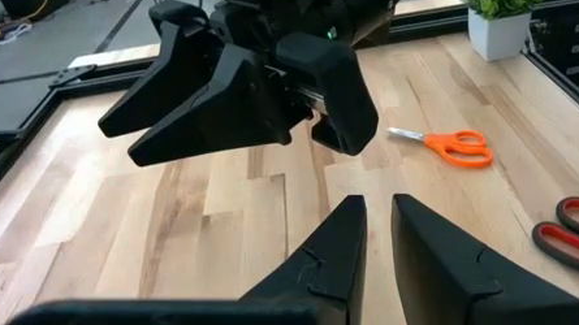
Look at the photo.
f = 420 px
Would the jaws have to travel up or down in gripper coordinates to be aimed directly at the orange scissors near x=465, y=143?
Down.
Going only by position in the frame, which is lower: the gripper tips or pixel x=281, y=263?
Pixel x=281, y=263.
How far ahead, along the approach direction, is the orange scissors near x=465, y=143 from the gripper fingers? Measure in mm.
About 346 millimetres.
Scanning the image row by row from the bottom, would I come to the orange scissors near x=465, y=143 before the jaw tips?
No.
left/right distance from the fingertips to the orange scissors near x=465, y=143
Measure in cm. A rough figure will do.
13 centimetres right.
